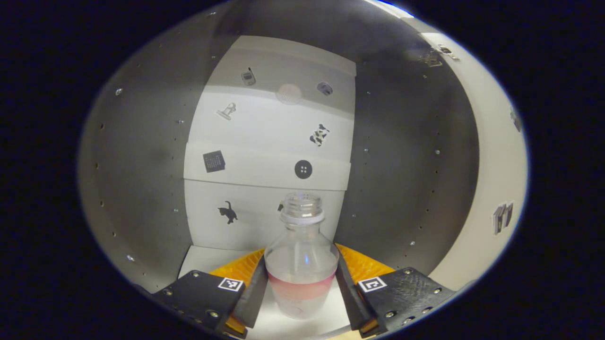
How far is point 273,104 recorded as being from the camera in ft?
0.942

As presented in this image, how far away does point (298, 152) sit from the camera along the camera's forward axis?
31.6cm

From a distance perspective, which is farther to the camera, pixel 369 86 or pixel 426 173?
pixel 369 86

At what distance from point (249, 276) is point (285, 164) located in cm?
25.0

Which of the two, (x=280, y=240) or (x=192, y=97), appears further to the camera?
(x=192, y=97)

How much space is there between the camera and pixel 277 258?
9.4 centimetres

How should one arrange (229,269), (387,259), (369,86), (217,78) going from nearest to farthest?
(229,269) → (387,259) → (217,78) → (369,86)

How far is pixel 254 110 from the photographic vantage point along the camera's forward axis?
0.274 m

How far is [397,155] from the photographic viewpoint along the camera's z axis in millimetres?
235

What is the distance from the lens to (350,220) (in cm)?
33.3

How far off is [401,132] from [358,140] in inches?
4.94

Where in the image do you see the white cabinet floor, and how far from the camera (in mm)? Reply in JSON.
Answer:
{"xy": [208, 258], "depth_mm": 217}

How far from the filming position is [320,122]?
0.331 metres

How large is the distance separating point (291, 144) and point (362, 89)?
270 mm

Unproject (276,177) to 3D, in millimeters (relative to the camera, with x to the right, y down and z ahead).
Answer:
(-52, 14, 302)

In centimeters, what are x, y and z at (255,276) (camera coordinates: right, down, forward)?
(-3.4, 8.7, 8.1)

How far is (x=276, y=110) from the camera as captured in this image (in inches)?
11.47

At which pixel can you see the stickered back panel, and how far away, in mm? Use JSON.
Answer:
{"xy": [264, 141], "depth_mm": 288}

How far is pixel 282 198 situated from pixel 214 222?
0.162 meters
